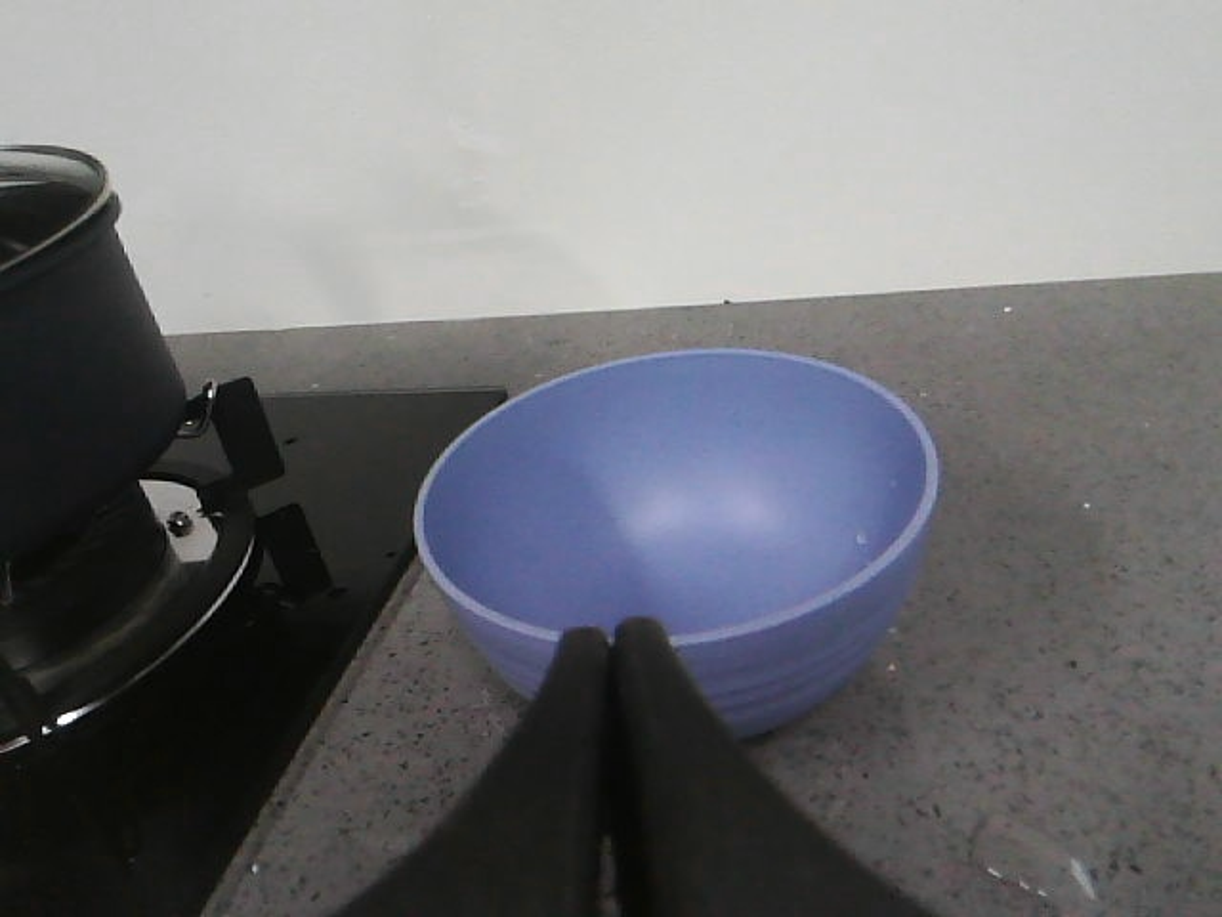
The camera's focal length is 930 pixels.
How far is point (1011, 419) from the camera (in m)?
0.396
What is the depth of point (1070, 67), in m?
0.461
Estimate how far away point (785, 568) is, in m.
0.312
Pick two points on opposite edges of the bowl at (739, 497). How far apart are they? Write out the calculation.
True size ≈ 14.3 cm
Edges: (427, 480), (916, 574)
Size in pixels = √((916 - 427)² + (574 - 480)²) = 498 px
